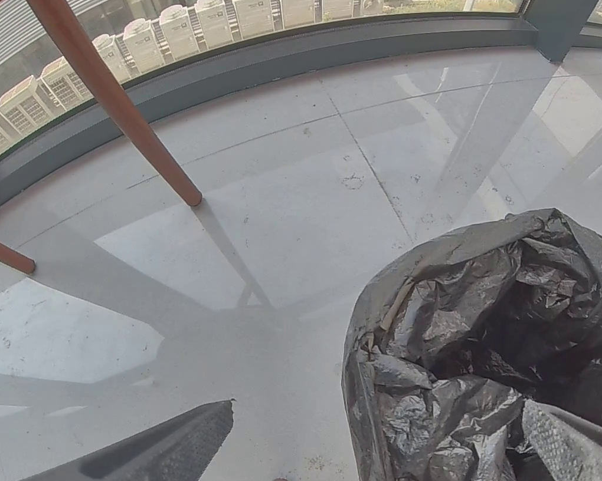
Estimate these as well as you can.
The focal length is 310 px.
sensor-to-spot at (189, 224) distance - 0.479 m
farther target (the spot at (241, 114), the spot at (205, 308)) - the spot at (241, 114)
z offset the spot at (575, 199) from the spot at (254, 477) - 0.106 m
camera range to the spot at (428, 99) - 0.550 m
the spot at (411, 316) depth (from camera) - 0.151 m
